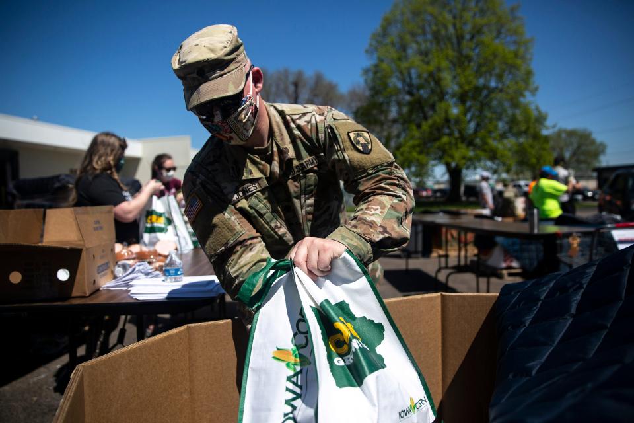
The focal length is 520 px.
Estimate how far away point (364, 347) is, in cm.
91.3
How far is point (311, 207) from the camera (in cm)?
130.6
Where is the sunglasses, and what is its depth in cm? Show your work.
Pixel: (221, 106)
Edges: (199, 117), (252, 68)
Size in pixels = √((252 − 199)² + (117 − 68)²) = 72 px
Real size ≈ 15.0 cm
Distance = focal length × real size / size in pixels = 520 × 15.0 / 72 = 108.3 cm
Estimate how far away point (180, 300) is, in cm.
132.6
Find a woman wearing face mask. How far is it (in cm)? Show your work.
Pixel: (111, 186)
Edges: (92, 139), (136, 242)
Size in pixels = √((136 − 92)² + (242 − 139)²) = 112 px
Real size ≈ 47.0 cm
Distance = focal length × real size / size in pixels = 520 × 47.0 / 112 = 218.2 cm
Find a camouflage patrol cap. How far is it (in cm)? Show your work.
Pixel: (211, 64)
Edges: (187, 109), (233, 26)
Size in pixels = √((233 − 187)² + (109 − 26)²) = 95 px
Real size ≈ 19.1 cm
Distance = focal length × real size / size in pixels = 520 × 19.1 / 95 = 104.5 cm
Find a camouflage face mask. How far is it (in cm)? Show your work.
Pixel: (235, 121)
Edges: (216, 137), (259, 102)
Size in pixels = √((259 − 216)² + (137 − 102)²) = 55 px
Real size ≈ 11.8 cm
Distance = focal length × real size / size in pixels = 520 × 11.8 / 55 = 111.6 cm
